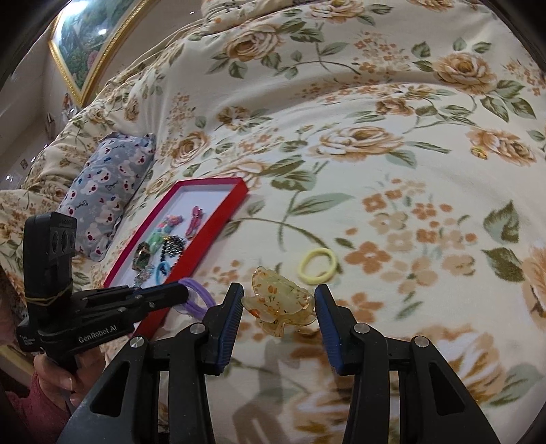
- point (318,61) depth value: 39.5 cm.
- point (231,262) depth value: 24.9 cm.
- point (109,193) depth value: 56.6 cm.
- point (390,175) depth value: 23.0 cm.
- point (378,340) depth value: 6.8 cm.
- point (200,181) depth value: 38.5 cm.
